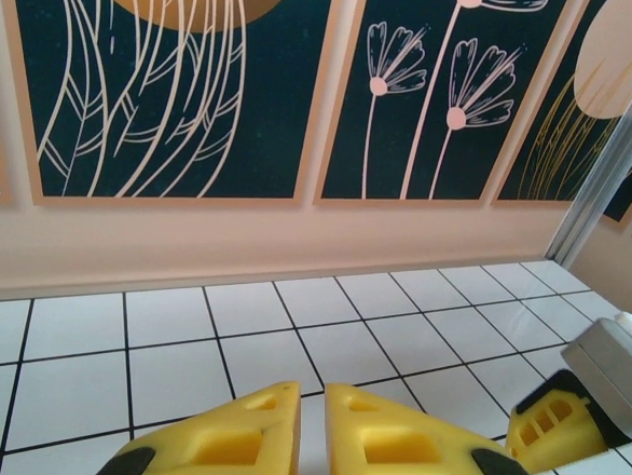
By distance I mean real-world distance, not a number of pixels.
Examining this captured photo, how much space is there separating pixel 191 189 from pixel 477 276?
0.503m

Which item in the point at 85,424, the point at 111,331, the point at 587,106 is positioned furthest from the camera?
the point at 587,106

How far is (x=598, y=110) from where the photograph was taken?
2.451 feet

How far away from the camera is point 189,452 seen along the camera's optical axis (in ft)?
0.206

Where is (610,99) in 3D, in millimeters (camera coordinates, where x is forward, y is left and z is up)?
(745, -508, 237)

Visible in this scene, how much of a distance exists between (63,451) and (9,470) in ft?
0.124

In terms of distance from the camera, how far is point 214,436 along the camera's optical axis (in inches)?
2.75

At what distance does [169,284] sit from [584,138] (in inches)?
29.43

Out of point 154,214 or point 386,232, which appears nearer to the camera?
point 154,214

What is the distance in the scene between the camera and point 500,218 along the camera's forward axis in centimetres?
80.2

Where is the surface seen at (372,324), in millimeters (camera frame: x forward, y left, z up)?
(580, -77, -118)

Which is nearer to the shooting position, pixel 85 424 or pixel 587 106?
pixel 85 424

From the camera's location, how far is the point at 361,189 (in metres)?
0.643

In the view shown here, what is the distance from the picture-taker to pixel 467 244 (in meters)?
0.804

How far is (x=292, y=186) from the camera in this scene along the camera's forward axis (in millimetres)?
595

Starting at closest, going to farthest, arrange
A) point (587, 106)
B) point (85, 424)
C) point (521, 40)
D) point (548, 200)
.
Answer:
1. point (85, 424)
2. point (521, 40)
3. point (587, 106)
4. point (548, 200)

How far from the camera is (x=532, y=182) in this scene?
0.784 meters

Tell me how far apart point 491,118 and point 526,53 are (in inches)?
3.86

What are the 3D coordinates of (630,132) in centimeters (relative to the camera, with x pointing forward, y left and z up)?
(78.0, -56.8, 19.0)

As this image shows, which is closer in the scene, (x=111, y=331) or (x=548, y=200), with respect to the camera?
(x=111, y=331)

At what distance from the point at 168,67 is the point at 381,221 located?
0.386 metres

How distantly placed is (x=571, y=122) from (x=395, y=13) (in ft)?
1.346

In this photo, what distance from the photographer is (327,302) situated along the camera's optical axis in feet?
1.965
